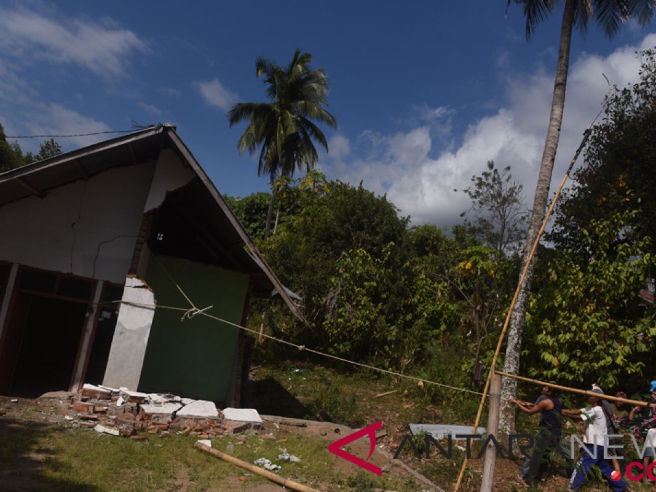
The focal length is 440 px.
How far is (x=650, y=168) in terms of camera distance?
1110 cm

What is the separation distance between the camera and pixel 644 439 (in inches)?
299

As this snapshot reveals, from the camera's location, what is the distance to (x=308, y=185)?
72.8 ft

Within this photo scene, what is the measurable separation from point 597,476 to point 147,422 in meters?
7.11

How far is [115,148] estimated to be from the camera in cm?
808

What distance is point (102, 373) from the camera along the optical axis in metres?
11.9

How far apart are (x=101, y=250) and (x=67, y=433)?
343 centimetres

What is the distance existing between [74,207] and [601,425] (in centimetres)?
973

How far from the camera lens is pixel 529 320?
11.0 meters

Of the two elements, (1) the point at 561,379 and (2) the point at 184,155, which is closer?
(2) the point at 184,155

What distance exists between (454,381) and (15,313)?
11124 millimetres

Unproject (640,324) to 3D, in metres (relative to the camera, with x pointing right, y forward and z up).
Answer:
(7.00, 9.77, -1.76)

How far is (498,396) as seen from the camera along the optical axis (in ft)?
14.6

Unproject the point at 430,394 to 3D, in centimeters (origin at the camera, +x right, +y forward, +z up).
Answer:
(292, 1249, -422)

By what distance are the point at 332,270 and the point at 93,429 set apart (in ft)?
36.8

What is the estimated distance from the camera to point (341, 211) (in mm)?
18024

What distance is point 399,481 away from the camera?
257 inches

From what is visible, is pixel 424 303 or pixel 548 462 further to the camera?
pixel 424 303

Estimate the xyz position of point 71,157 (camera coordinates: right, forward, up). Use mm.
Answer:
(-4412, 7671, 1515)

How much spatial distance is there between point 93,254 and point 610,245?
456 inches

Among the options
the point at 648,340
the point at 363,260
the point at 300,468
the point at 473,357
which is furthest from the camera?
the point at 363,260

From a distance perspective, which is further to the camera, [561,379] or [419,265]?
[419,265]

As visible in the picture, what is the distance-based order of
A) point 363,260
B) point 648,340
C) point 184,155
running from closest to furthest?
point 184,155, point 648,340, point 363,260
